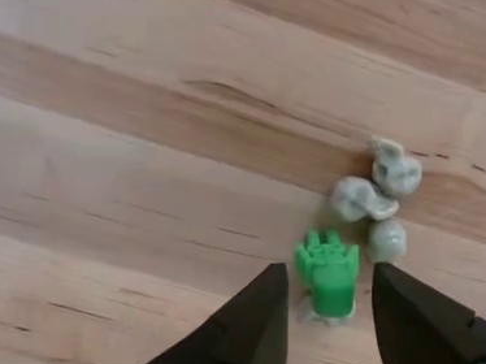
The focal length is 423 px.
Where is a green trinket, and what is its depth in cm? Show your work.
Pixel: (325, 263)
Edges: (296, 271), (358, 277)
Span in pixels = √((358 - 296)² + (277 - 271)²) = 62 px
Physical span ≈ 1.8 cm
Depth = focal length · physical span / span in pixels = 423 · 1.8 / 62 = 12.3 cm
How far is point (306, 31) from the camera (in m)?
0.115
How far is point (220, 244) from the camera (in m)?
0.135
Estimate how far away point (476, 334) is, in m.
0.067
